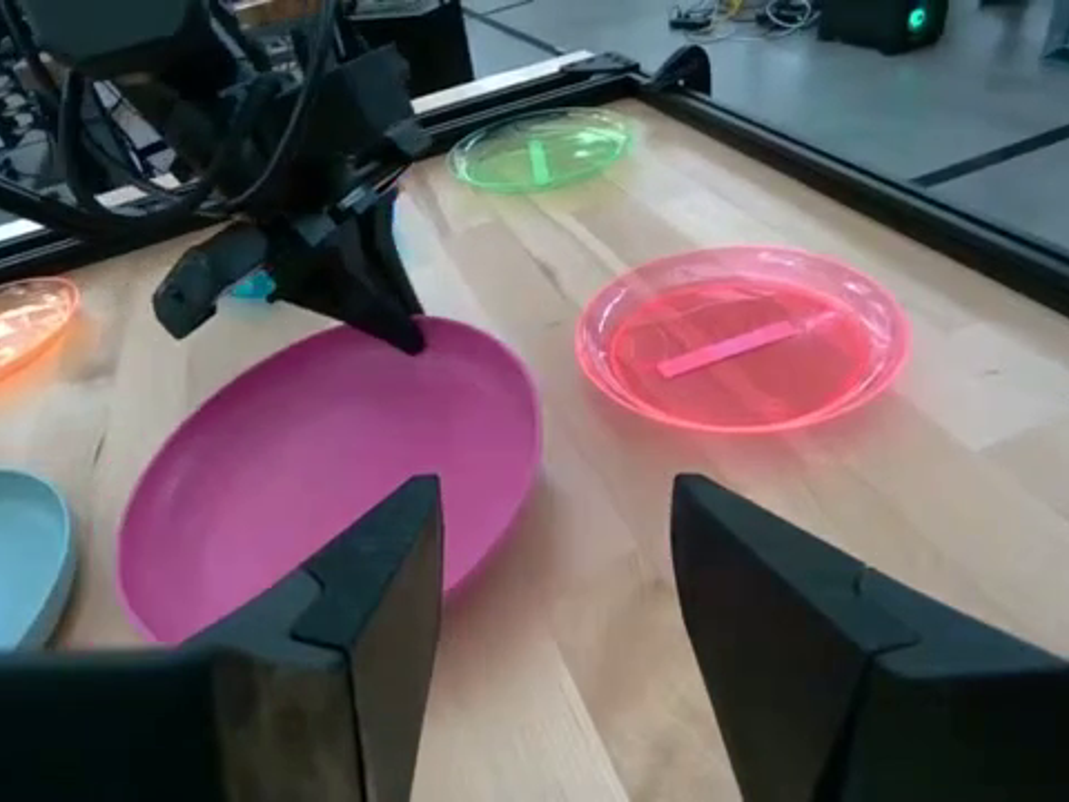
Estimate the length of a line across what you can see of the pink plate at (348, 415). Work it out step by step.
True size ≈ 18.8 cm
Opposite edges: (128, 510), (539, 430)
Apparent size = sqrt((539 - 128)^2 + (510 - 430)^2) = 419 px
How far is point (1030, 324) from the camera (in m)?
0.335
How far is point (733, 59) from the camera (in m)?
3.094
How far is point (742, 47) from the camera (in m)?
3.166
